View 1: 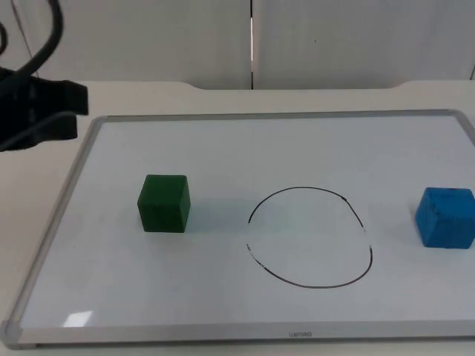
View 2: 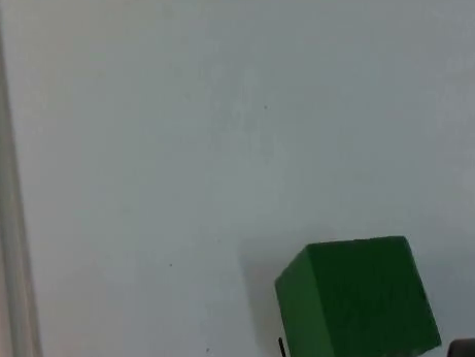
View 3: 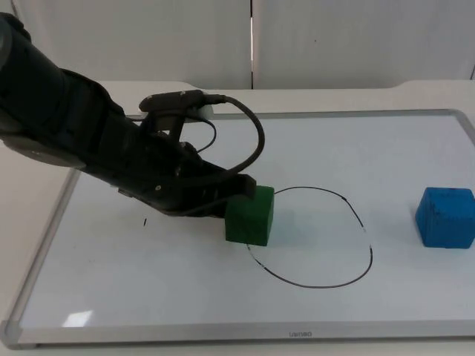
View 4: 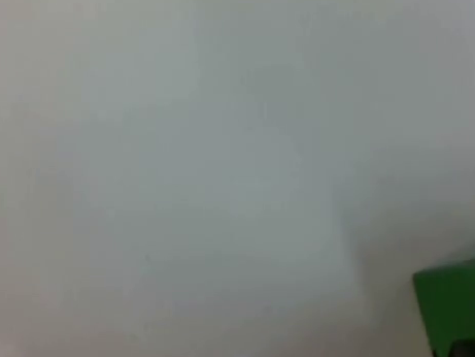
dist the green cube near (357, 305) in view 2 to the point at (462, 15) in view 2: 28.1 cm
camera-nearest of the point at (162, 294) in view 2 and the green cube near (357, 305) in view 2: the green cube near (357, 305) in view 2
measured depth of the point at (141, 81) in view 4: 14.8 cm
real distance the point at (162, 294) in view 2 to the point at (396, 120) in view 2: 18.7 cm
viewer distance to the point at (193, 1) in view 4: 15.7 cm
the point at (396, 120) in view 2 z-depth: 39.5 cm
